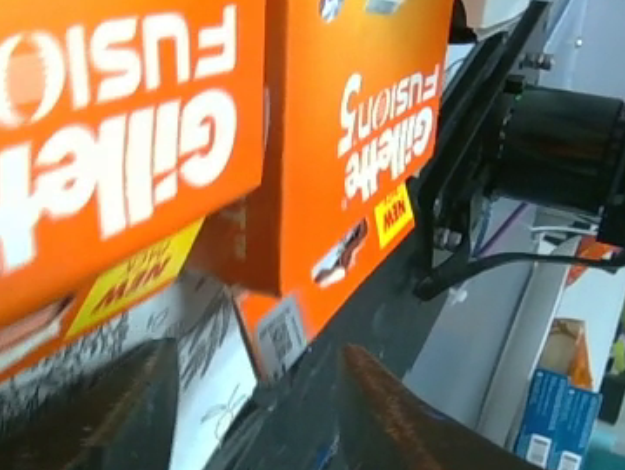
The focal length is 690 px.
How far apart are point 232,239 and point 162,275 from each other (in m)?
0.016

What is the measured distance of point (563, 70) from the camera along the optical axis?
23.59 inches

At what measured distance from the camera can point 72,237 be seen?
8.2 cm

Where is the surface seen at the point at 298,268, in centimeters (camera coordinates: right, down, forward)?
(-0.3, 0.7, 14.1)

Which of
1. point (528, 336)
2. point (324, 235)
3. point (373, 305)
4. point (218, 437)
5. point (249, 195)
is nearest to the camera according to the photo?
point (249, 195)

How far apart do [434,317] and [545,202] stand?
0.088 meters

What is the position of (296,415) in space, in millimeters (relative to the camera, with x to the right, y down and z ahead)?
(-6, 65, 242)

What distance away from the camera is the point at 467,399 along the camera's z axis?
0.633 metres

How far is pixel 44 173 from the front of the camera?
0.076 meters

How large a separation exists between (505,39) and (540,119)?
0.044 metres

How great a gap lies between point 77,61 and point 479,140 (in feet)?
0.977

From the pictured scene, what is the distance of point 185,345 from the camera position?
15.8cm

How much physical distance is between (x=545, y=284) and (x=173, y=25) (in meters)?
0.744

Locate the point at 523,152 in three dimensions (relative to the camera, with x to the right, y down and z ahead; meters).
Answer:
(0.108, -0.042, 0.365)

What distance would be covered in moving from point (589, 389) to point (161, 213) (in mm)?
695

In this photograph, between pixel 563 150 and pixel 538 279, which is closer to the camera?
pixel 563 150

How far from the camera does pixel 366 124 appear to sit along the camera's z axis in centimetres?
16.1

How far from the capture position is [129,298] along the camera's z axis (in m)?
0.120

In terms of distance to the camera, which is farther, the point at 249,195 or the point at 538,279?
the point at 538,279

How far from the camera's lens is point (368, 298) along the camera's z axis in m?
0.281

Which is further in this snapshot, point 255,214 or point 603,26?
point 603,26

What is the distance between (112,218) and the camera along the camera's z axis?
0.285 ft

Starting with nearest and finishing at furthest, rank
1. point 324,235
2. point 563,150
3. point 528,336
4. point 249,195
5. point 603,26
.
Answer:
point 249,195, point 324,235, point 563,150, point 603,26, point 528,336
